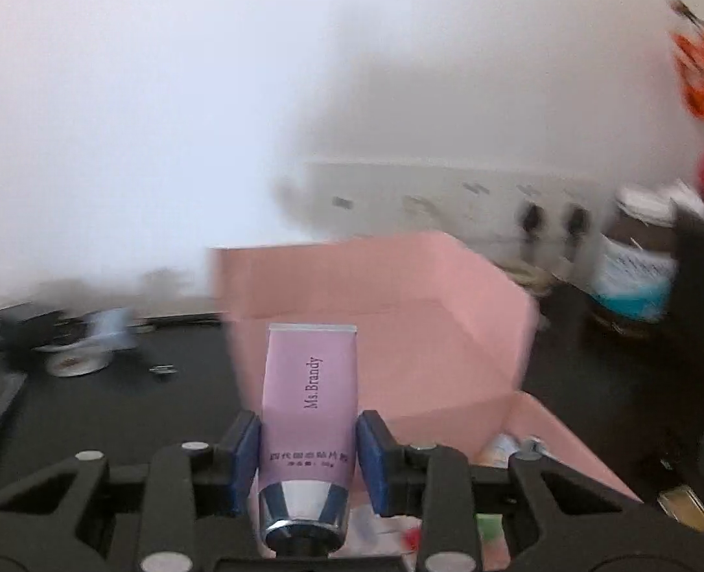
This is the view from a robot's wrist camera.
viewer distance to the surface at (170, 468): 83mm
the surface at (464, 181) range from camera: 562mm
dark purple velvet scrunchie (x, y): no dark purple velvet scrunchie in view
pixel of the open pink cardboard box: (411, 334)
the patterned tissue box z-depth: patterned tissue box not visible
